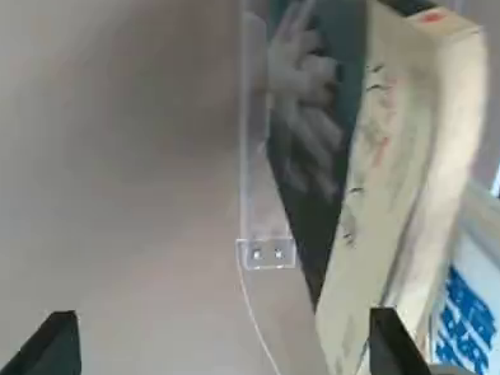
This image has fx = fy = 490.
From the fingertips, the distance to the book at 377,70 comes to 4 inches.
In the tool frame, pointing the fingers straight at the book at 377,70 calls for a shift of 2 inches right and 3 inches up.
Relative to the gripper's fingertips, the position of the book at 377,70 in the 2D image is higher.
